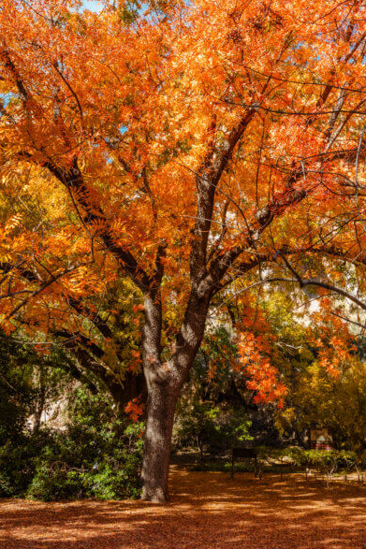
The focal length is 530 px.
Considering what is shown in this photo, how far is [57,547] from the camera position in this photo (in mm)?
6475

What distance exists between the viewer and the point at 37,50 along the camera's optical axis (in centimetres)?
726

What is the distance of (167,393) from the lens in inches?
370

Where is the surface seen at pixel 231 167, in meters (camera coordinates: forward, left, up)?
(8.74, -0.80, 1.77)

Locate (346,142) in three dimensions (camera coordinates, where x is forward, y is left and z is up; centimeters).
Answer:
(708, -218, 177)

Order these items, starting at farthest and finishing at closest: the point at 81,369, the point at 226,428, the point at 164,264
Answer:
1. the point at 226,428
2. the point at 81,369
3. the point at 164,264

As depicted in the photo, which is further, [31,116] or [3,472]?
[3,472]

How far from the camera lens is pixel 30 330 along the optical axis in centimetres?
1001

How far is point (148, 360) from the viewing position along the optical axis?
9.67 m

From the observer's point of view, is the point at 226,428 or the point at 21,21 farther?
the point at 226,428

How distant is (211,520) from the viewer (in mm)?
8410

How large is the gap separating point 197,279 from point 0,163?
366 centimetres

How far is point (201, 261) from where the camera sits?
898 centimetres

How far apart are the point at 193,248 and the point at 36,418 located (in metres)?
4.65

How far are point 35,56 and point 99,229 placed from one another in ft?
9.71

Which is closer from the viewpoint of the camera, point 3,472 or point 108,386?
point 3,472

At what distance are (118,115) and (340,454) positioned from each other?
32.2ft

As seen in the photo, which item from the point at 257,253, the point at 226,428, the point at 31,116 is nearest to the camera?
the point at 31,116

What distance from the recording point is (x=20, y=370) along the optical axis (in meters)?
10.4

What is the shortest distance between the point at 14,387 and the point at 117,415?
2.04m

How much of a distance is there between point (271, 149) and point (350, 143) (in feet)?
3.46

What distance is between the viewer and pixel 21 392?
1040cm

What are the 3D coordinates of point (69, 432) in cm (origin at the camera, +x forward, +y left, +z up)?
(989, 208, -288)
